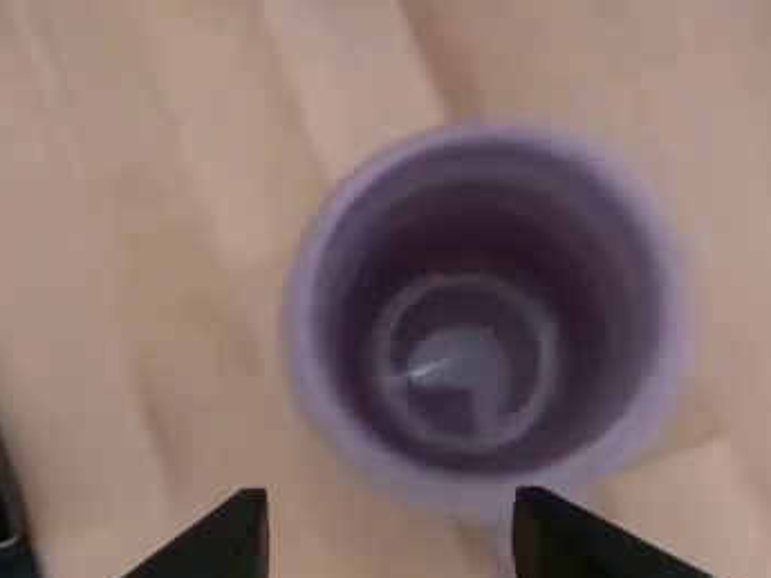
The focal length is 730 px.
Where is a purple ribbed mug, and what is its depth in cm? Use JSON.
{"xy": [482, 317], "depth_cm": 23.9}
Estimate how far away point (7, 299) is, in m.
0.275
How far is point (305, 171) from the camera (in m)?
0.262
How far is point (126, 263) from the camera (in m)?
0.269
